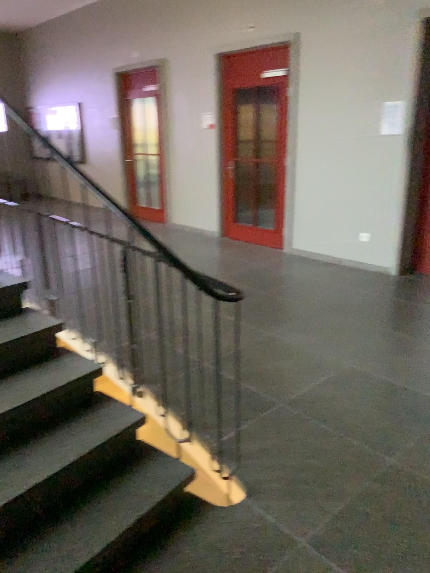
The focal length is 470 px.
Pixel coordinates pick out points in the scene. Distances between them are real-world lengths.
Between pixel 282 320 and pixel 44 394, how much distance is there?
227 centimetres

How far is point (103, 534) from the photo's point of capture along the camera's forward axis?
1701mm

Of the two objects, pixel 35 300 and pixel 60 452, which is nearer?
pixel 60 452

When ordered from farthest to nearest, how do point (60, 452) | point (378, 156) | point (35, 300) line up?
point (378, 156) → point (35, 300) → point (60, 452)

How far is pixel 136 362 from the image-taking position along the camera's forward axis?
3080 mm

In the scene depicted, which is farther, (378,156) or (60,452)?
(378,156)

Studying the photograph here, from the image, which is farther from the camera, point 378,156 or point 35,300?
point 378,156

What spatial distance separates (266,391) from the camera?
285 centimetres

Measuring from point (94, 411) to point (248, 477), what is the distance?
2.54ft

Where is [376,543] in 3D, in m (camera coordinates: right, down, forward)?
(0.62, 1.00, 1.79)

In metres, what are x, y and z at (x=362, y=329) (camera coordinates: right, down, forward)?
(1.16, 0.38, 3.69)

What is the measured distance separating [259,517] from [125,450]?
25.4 inches

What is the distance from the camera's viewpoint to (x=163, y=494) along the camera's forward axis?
1902 mm

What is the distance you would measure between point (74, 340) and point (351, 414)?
2.16 m

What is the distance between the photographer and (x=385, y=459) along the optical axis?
7.40 ft

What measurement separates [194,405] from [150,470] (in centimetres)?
71

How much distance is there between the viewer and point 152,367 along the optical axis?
10.2 feet

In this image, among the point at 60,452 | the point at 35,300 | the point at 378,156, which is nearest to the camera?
the point at 60,452

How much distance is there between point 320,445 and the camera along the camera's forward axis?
2.36m

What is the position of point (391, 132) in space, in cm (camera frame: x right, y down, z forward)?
(179, -149, 477)

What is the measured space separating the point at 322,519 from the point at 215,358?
0.97 meters

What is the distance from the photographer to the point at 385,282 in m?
4.72

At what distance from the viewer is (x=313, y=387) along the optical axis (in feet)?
9.48
